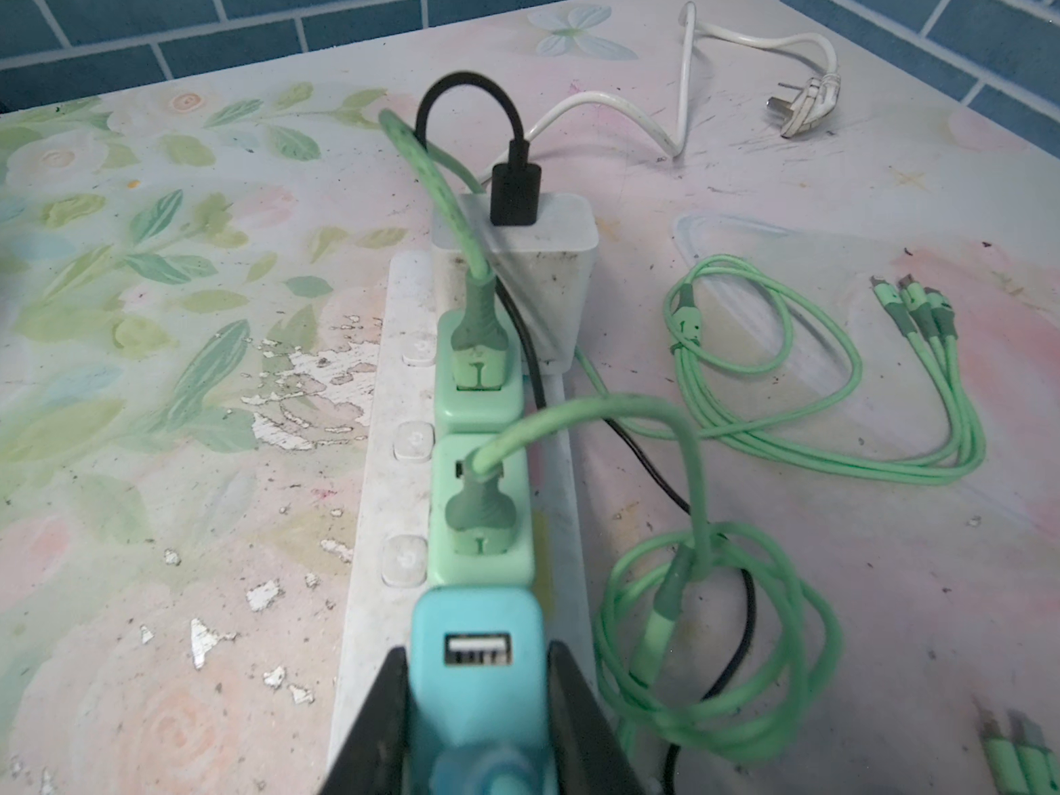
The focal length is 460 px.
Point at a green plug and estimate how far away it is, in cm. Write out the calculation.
Position in the image: (481, 344)
Edges: (478, 278), (483, 389)
Apparent size = √((483 - 478)² + (389 - 278)²) = 111 px
Actual size ≈ 2.6 cm
Depth = focal length · actual size / apparent size = 460 · 2.6 / 111 = 10.8 cm
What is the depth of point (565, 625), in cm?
13.0
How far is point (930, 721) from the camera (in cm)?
15.6
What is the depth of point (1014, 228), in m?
0.284
